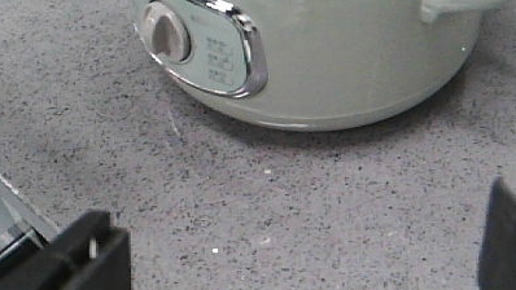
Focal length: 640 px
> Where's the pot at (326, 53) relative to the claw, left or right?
Right
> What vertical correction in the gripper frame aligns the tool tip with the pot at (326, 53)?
43 mm down
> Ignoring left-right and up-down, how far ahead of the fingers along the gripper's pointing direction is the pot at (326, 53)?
242 mm
